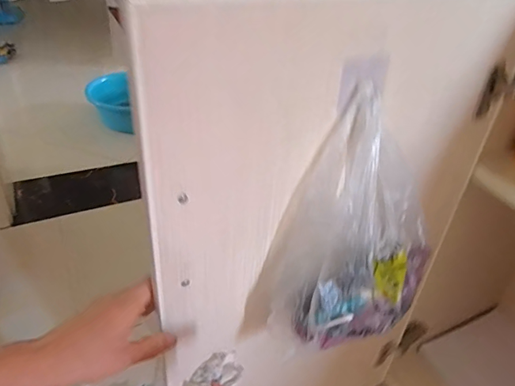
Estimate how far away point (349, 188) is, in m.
0.343
